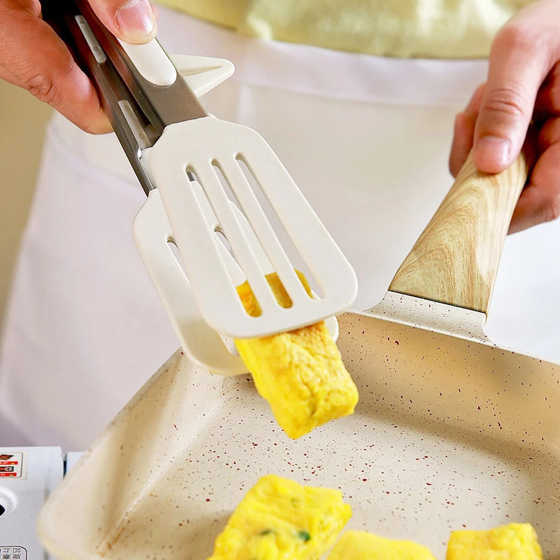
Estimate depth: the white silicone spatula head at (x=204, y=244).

About 45.3 cm

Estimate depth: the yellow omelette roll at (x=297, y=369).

About 45.8 cm

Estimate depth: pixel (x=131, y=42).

About 53.2 cm

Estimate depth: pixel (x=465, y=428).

About 56.2 cm

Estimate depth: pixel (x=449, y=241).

About 59.0 cm

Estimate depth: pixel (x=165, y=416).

About 52.2 cm

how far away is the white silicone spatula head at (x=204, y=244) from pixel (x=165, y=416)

About 10.3 cm

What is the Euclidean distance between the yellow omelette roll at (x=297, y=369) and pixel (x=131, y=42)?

About 17.6 cm

